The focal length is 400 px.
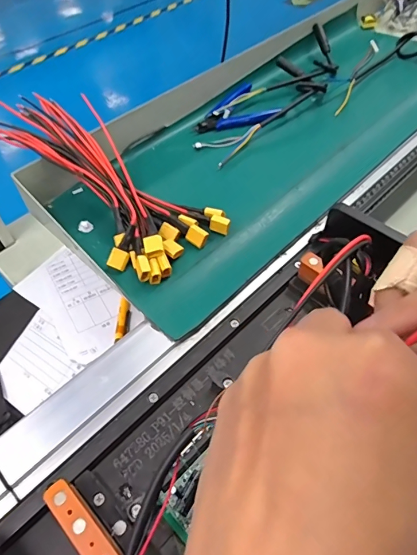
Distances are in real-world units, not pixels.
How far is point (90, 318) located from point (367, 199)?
12.75 inches

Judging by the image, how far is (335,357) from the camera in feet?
0.332

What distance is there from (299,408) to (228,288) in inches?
10.20

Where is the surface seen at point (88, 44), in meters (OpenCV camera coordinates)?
(-0.665, -1.295, 2.239)

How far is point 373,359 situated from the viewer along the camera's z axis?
0.098m

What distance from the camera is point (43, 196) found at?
16.58 inches

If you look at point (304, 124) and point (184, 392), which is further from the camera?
point (304, 124)

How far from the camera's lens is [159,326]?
1.085ft

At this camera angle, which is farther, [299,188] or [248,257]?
[299,188]

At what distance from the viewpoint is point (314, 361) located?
103 millimetres

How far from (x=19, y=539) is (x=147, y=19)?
2756 millimetres

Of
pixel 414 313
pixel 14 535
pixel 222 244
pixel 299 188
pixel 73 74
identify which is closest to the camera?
pixel 414 313

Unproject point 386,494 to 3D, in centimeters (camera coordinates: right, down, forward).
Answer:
(3.8, 4.6, 8.6)

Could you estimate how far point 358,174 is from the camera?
435mm

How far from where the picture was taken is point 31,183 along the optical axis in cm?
39.6

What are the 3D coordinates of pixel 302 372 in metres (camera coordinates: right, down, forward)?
(0.024, 0.024, 0.102)

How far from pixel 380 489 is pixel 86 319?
1.267 feet

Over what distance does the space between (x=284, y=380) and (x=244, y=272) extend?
262mm

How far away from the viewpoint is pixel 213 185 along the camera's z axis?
42.7 cm

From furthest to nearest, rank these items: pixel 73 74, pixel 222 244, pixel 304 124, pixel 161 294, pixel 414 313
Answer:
pixel 73 74 > pixel 304 124 > pixel 222 244 > pixel 161 294 > pixel 414 313

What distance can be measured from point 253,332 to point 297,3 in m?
2.700

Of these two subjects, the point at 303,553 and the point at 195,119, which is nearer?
the point at 303,553

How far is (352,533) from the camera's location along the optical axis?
0.083m
